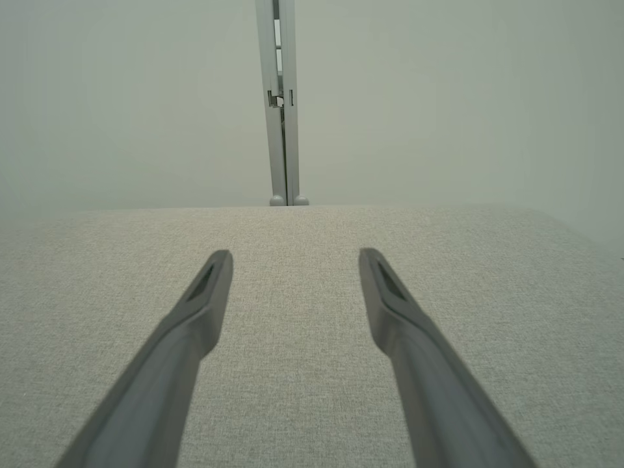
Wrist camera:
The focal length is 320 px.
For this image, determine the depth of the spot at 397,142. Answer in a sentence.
The camera sees the spot at 397,142 at a depth of 0.792 m.
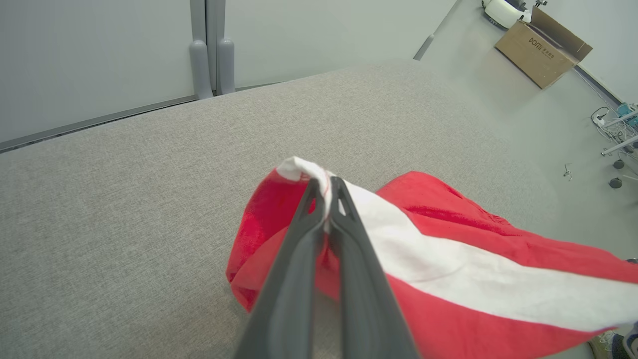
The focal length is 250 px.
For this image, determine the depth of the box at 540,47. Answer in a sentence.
The camera sees the box at 540,47 at a depth of 1.911 m.
